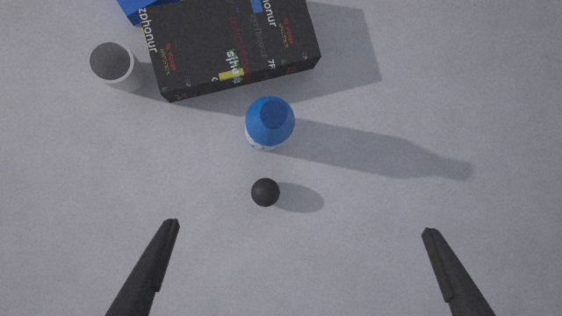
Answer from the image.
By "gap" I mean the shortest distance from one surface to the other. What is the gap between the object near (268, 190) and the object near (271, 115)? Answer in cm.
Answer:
About 4 cm
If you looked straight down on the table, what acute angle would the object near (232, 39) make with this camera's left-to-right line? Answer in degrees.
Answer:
About 16°
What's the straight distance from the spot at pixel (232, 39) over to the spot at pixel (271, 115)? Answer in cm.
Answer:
About 16 cm
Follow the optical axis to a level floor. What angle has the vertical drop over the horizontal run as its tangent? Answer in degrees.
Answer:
About 82°
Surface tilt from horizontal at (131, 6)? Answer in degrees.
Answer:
About 0°
